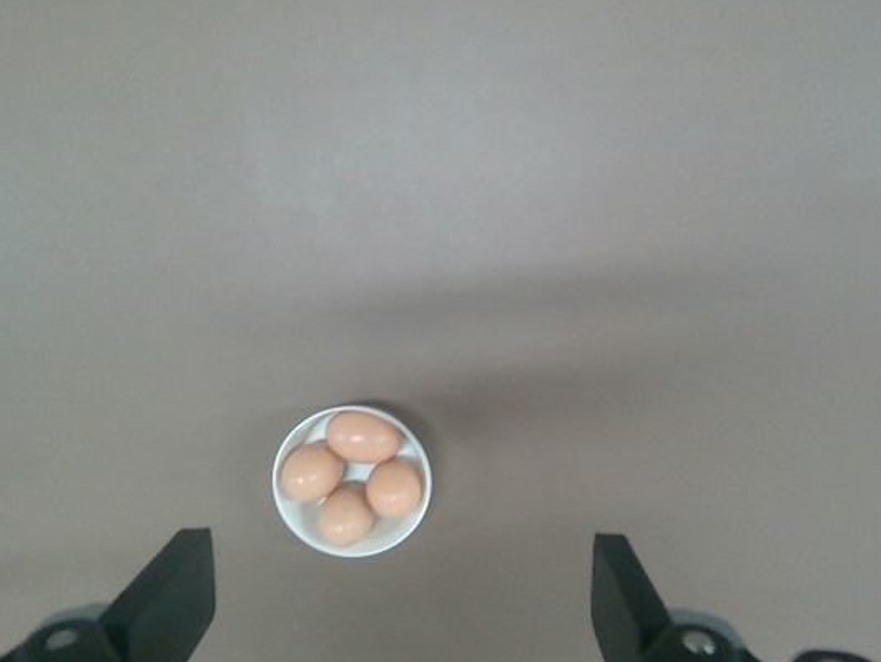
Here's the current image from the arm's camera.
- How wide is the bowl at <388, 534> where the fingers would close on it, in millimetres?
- Roughly 119 millimetres
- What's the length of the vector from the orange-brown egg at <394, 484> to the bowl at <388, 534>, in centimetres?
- Roughly 4.2 centimetres
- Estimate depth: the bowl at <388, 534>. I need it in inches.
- Roughly 19.5 inches
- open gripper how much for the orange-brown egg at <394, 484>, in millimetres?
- Roughly 42 millimetres
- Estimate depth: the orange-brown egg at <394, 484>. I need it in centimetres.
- Roughly 48.6 centimetres
